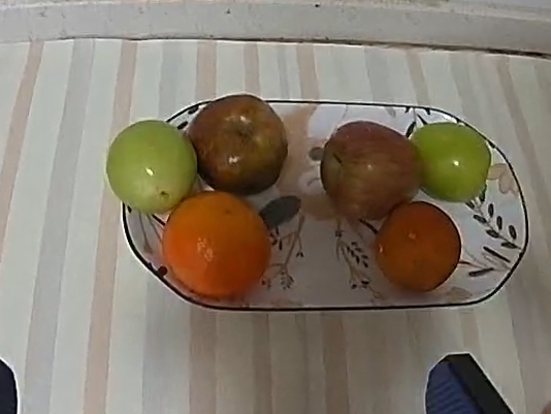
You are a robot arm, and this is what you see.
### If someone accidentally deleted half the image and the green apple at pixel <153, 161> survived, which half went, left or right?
right

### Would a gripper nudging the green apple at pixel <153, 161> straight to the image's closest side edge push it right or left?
left

